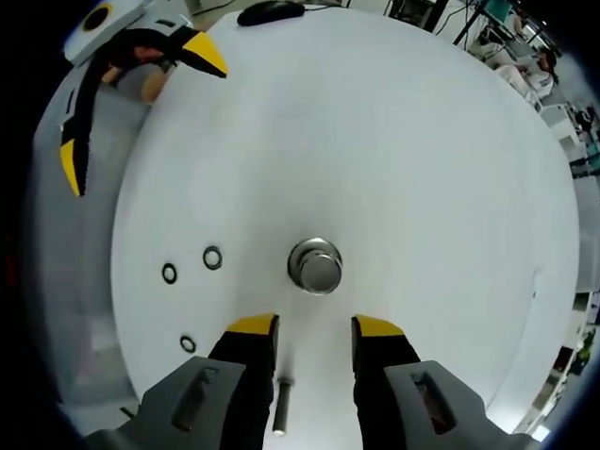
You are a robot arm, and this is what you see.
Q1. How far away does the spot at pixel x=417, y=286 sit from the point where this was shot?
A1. 14.0 centimeters.

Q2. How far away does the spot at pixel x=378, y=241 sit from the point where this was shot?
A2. 14.6 centimeters.

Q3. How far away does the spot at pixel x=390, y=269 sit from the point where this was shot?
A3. 14.3 centimeters.

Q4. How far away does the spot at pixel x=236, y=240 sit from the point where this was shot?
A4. 15.0 centimeters.

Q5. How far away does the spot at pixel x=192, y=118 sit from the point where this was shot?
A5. 16.7 centimeters.

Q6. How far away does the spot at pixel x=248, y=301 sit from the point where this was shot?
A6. 14.4 centimeters.

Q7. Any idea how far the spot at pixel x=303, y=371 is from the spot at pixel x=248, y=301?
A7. 7.6 centimeters.

